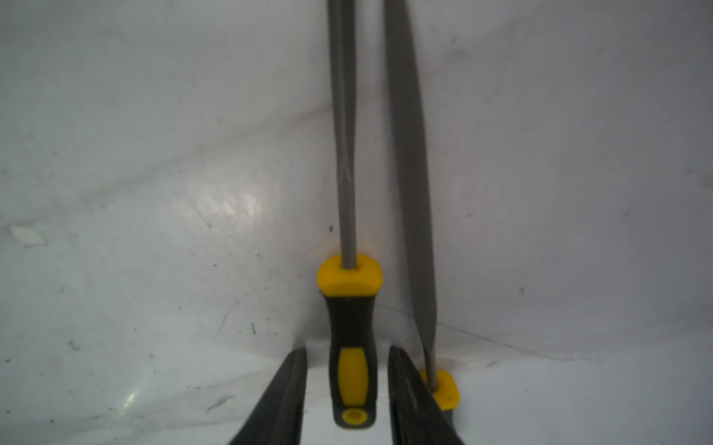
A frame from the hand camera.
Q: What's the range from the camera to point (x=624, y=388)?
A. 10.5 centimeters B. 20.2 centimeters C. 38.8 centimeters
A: A
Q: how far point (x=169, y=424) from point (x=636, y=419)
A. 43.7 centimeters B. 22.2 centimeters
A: B
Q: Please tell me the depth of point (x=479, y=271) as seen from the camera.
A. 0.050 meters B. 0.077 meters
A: B
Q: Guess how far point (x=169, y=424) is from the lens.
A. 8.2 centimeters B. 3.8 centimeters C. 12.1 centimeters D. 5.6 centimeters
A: C
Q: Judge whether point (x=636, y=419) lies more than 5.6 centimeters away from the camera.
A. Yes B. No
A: A
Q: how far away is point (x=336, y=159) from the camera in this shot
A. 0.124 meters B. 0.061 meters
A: B
